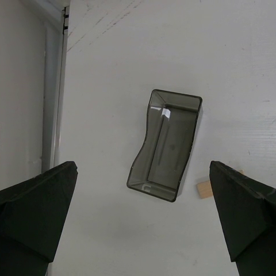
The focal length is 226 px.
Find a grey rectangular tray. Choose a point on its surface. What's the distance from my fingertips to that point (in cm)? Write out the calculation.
Where the fingertips would meet: at (141, 166), depth ≈ 14.9 cm
Grey rectangular tray: at (166, 144), depth ≈ 40.1 cm
Ahead = object depth − fingertip depth = 40.1 − 14.9 = 25.2 cm
Right of the fingertips ≈ 3.6 cm
Down from the fingertips ≈ -1.1 cm
Straight-line distance = √(ahead² + right² + down²) = √(25.2² + 3.6² + (-1.1)²) = 25.5 cm
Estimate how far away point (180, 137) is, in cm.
39.5
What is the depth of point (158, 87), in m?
0.420
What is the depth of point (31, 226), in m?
0.096
